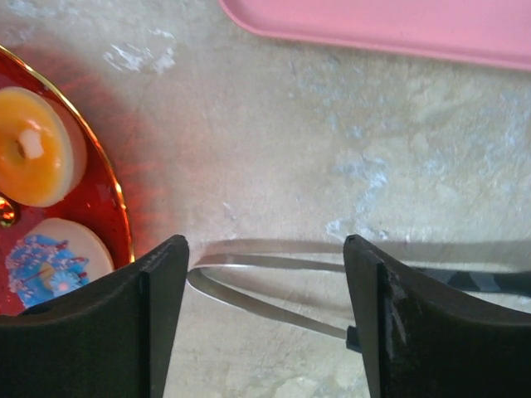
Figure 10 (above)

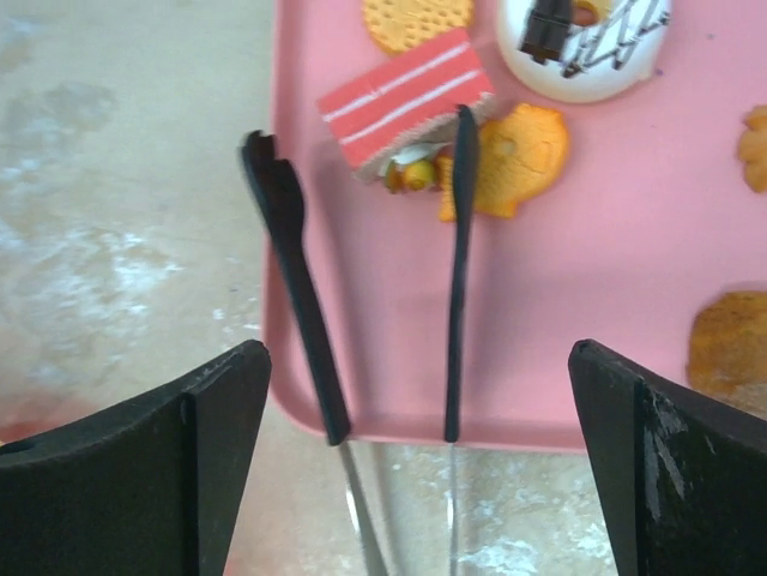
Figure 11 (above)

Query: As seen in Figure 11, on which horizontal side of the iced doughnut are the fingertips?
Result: Left.
